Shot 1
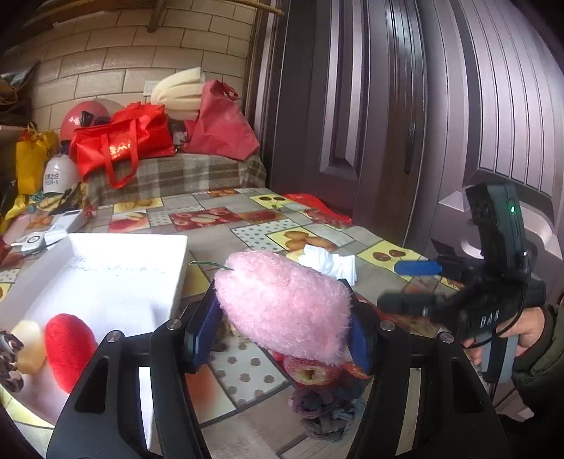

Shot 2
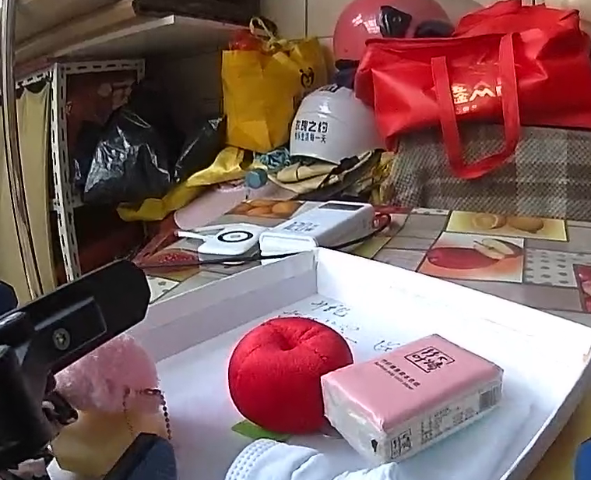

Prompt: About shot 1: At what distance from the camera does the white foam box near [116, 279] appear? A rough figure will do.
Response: about 10 inches

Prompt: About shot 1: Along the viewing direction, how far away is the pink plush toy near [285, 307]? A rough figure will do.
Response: about 3 inches

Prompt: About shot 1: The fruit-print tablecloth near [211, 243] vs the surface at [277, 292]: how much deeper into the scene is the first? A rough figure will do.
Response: about 12 inches

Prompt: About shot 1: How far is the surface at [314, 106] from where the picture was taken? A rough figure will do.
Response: about 36 inches

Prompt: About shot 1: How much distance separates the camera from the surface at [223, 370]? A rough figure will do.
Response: about 6 inches

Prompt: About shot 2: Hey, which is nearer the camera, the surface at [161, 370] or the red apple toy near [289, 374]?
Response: the red apple toy near [289, 374]

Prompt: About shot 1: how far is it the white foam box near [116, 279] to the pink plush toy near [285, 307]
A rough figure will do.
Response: about 11 inches

